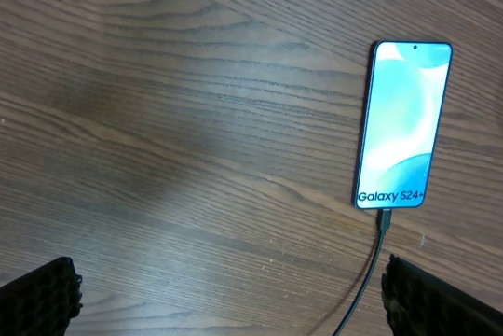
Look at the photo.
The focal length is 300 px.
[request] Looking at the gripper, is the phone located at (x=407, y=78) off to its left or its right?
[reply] Right
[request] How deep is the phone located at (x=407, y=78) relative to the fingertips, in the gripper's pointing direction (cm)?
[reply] 21.0 centimeters
